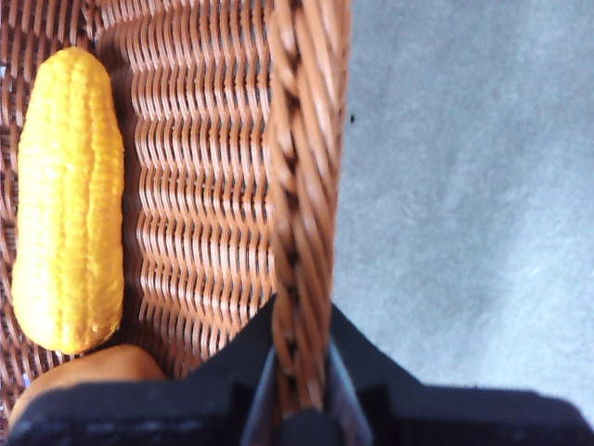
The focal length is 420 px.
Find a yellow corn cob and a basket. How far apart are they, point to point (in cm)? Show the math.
Yellow corn cob: pixel (67, 201), depth ≈ 19.0 cm
Basket: pixel (200, 185), depth ≈ 18.6 cm
Gap across the image ≈ 6.1 cm
Depth gap = 19.0 − 18.6 = 0.4 cm
Total distance = √(gap across the image² + depth gap²) = √(6.1² + 0.4²) = 6.1 cm
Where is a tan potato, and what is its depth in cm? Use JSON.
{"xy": [88, 366], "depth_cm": 19.8}
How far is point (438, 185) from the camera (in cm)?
22.8
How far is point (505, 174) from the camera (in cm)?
21.8
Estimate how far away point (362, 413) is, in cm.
6.5
